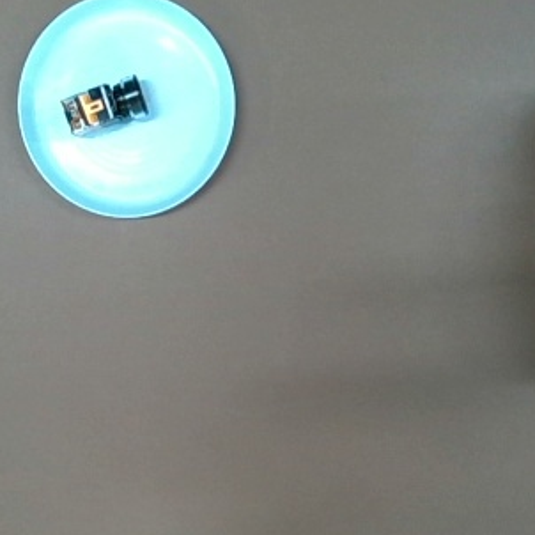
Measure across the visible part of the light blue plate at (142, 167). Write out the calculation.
Physical span: about 18.5 cm
Edges: (18, 104), (234, 104)
Apparent span = 234 - 18 = 216 px
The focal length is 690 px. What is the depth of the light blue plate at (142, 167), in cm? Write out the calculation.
Distance = focal length * physical span / apparent span = 690 * 18.5 / 216 = 59.1 cm
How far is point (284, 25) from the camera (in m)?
0.581
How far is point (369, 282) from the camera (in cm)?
61.5
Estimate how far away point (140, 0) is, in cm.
56.9
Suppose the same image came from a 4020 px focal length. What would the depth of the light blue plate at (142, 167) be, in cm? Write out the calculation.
Distance = focal length * physical span / apparent span = 4020 * 18.5 / 216 = 344.3 cm
